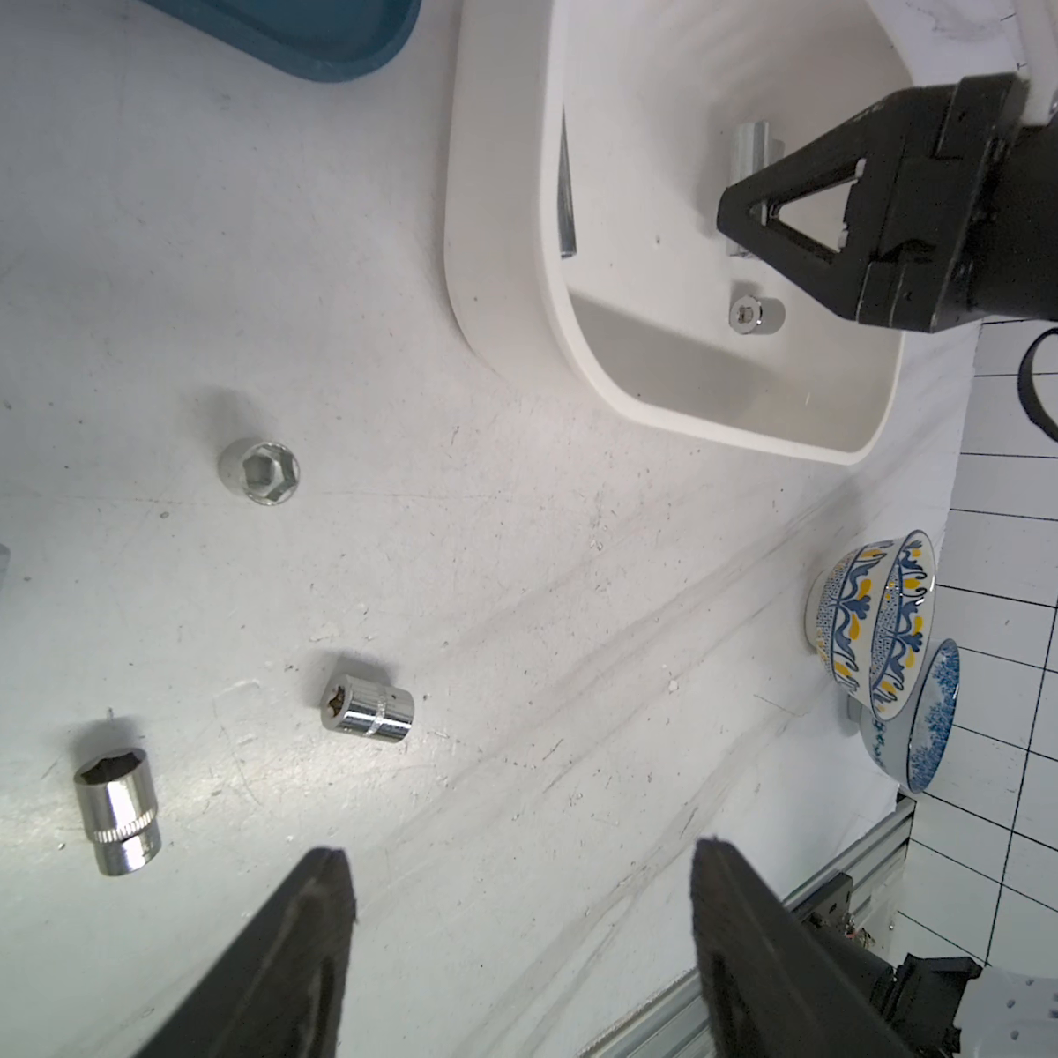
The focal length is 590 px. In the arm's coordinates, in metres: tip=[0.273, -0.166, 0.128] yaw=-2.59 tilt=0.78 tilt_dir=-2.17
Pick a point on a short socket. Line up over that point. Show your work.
Short socket: at (115, 780)
Where the gripper would land: (248, 657)
Gap right in the image: about -0.038 m
Gap up in the image: about -0.016 m
Image right, in the arm's axes = (cos(yaw), sin(yaw)) = (cos(-2.59), sin(-2.59)) = (-0.852, -0.524)
Image up, in the arm's axes = (-sin(yaw), cos(yaw)) = (0.524, -0.852)
Move = gap right * image right + gap up * image up = -0.038 * (-0.852, -0.524) + (-0.016) * (0.524, -0.852) = (0.024, 0.034) m
Goal = tip + move = (0.273, -0.166) + (0.024, 0.034) = (0.297, -0.132) m
Length of the move = sqrt(0.024^2 + 0.034^2) = 0.042 m
Lined up before the move (within 0.02 m)? 0.042 >= 0.02, so no
